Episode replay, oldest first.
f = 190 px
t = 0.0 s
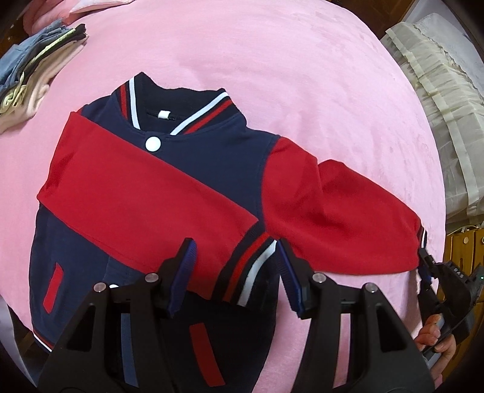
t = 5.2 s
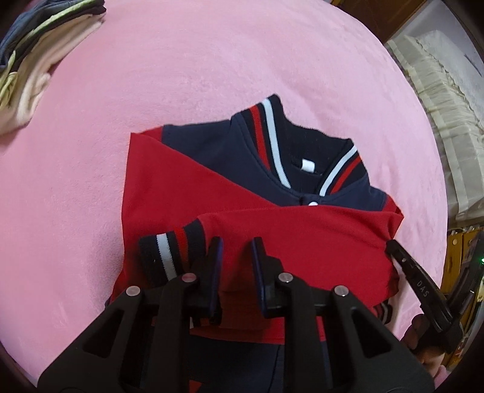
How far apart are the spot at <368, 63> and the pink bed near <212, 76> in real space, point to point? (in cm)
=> 47.2 cm
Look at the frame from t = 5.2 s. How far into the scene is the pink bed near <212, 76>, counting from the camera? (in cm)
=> 16.9 cm
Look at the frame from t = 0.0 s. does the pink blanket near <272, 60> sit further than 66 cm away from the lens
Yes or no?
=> No
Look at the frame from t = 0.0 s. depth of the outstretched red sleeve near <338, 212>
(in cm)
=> 17.9 cm
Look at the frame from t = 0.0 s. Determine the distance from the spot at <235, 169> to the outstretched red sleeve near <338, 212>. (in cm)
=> 11.9 cm
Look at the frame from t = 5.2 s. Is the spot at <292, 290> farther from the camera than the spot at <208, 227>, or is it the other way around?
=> The spot at <208, 227>
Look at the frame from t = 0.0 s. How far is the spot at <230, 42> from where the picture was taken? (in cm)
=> 27.4 cm
